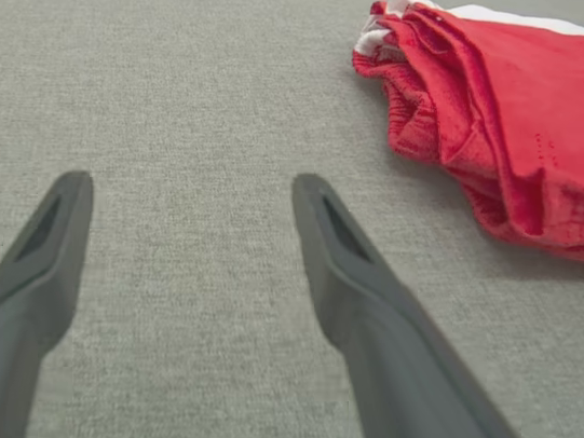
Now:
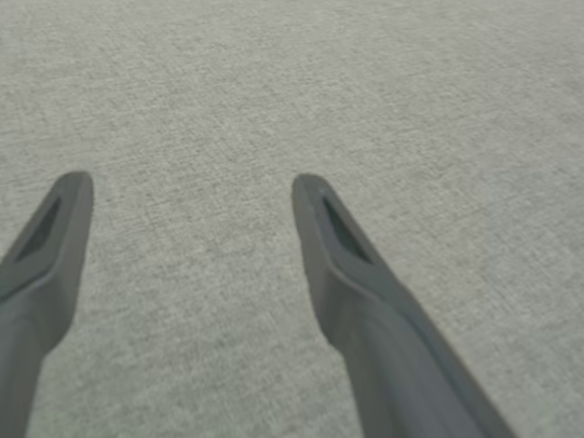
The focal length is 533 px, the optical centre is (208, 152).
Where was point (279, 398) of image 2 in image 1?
[441, 218]
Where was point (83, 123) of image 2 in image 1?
[331, 71]
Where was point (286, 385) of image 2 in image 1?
[446, 215]
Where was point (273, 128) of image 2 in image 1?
hidden
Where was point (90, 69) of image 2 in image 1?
[334, 43]
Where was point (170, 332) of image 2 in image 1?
[379, 176]
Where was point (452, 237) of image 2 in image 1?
hidden
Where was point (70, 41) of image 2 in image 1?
[320, 26]
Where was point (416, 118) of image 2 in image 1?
hidden
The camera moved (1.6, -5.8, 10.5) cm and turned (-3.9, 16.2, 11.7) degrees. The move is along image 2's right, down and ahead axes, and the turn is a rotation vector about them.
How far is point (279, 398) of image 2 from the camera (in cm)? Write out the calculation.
Same point in image 1: (441, 218)
Lens distortion: small
Without the rotation = (441, 218) rotated by (3.9, -16.2, -11.7) degrees = (282, 148)
Shift in y = 148 - 398 = -250 px
Pixels from centre = 148 - 152 = -4 px
Depth = (focal length * move down - pixels from centre * move ahead) / shift = (533 * (-5.8) - (-4) * 10.5) / (-250) = (-3091.4 - (-42)) / (-250) = -3049.4 / (-250) = 12.2 cm
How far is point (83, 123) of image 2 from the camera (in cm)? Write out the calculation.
Same point in image 1: (331, 71)
Lens distortion: small
Without the rotation = (331, 71) rotated by (3.9, -16.2, -11.7) degrees = (157, 28)
Shift in y = 28 - 123 = -95 px
Pixels from centre = 28 - 152 = -124 px
Depth = (focal length * move down - pixels from centre * move ahead) / shift = (533 * (-5.8) - (-124) * 10.5) / (-95) = (-3091.4 - (-1302)) / (-95) = -1789.4 / (-95) = 18.8 cm
